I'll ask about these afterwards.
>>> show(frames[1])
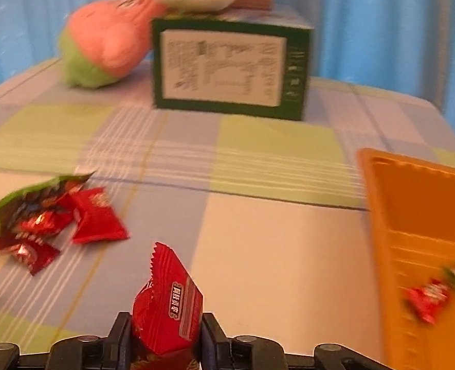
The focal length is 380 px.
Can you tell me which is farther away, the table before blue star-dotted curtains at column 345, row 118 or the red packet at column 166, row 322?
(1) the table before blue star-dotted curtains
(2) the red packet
(1)
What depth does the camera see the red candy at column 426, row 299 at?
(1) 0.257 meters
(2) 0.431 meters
(1)
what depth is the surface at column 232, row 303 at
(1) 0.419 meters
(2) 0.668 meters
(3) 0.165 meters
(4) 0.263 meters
(4)
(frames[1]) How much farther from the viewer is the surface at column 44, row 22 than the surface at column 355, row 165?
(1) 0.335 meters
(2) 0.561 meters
(2)
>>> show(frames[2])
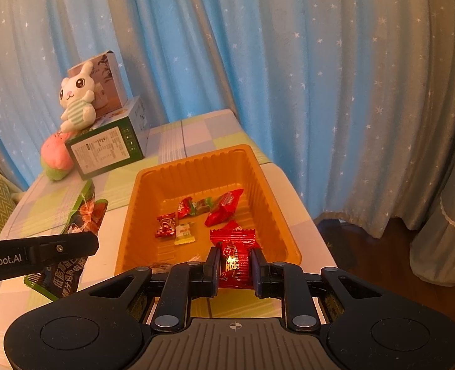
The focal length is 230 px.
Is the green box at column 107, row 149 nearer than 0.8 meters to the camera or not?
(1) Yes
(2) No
(1)
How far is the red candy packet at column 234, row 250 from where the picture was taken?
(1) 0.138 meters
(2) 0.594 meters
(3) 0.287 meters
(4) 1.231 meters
(1)
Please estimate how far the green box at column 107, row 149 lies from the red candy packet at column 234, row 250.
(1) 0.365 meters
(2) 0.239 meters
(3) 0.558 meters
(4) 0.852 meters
(3)
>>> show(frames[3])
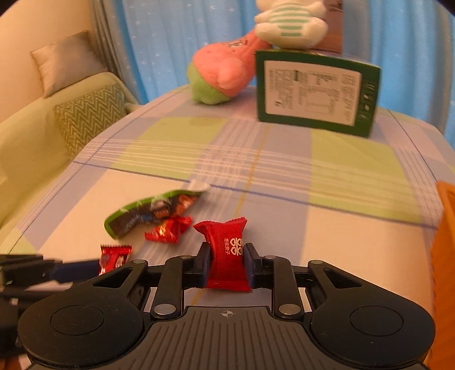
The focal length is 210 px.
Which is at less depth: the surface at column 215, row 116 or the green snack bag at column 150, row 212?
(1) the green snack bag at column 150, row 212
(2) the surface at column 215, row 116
(1)
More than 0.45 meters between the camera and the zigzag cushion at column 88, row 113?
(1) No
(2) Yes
(2)
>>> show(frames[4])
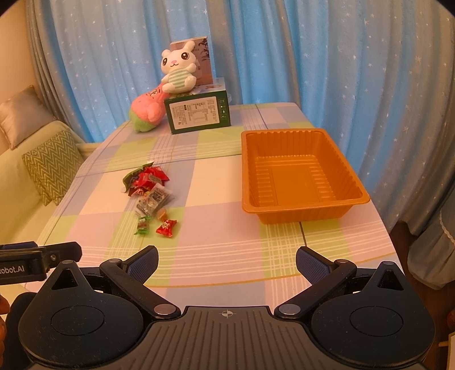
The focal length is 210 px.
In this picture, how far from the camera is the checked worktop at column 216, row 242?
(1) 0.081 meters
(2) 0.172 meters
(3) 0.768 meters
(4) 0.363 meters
(4)
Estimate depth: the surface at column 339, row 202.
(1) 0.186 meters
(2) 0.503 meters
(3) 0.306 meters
(3)
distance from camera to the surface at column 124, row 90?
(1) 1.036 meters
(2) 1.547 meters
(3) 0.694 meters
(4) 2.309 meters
(1)
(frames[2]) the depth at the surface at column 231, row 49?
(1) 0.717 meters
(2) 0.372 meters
(1)
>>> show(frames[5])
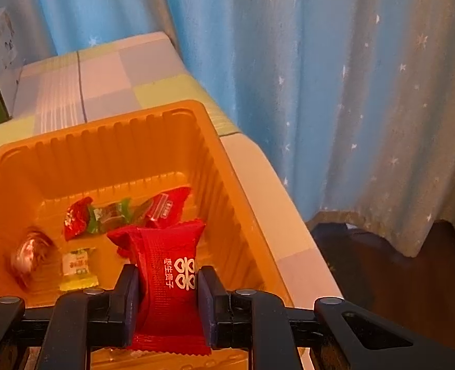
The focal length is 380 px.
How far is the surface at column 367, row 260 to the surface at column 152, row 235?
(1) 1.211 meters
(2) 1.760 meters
(1)
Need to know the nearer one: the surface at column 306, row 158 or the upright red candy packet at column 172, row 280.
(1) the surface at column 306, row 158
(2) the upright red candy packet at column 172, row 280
(2)
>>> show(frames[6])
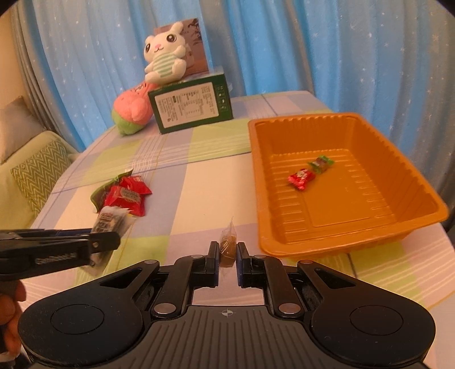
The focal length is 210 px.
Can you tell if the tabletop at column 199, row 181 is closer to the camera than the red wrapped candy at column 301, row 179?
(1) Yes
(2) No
(2)
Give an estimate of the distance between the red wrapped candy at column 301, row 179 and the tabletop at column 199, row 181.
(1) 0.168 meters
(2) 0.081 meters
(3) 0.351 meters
(1)
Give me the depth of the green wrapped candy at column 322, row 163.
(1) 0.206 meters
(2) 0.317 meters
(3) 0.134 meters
(2)
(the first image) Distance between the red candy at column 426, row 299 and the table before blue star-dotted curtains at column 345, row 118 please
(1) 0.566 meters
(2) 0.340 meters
(2)
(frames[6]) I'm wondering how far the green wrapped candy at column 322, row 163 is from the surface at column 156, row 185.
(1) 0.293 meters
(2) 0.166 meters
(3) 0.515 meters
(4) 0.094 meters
(1)
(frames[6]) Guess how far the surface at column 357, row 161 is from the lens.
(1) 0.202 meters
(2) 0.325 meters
(2)
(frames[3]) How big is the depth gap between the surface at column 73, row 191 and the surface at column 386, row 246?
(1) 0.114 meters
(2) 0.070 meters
(1)
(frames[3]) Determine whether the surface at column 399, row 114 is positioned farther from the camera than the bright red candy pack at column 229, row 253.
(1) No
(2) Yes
(2)
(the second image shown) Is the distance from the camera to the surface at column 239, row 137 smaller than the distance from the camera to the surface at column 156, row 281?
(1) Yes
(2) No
(2)
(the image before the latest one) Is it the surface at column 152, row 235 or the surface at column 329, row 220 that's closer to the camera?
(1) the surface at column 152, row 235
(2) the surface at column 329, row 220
(1)
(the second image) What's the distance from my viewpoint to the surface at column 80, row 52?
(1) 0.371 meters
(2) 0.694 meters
(2)
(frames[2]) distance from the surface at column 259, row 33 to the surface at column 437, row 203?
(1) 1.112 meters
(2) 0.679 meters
(1)
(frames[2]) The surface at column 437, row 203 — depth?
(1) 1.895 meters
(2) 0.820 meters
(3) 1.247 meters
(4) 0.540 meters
(2)
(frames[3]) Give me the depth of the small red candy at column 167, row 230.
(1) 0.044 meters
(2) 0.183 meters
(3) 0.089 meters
(2)
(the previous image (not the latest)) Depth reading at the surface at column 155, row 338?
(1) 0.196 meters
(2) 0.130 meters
(2)
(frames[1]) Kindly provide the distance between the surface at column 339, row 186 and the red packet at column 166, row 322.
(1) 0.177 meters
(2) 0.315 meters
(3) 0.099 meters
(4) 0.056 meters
(2)
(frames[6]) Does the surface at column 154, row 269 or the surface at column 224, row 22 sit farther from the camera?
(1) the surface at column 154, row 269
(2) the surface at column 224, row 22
(2)
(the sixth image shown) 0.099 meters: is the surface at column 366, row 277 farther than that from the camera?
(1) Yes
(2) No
(1)
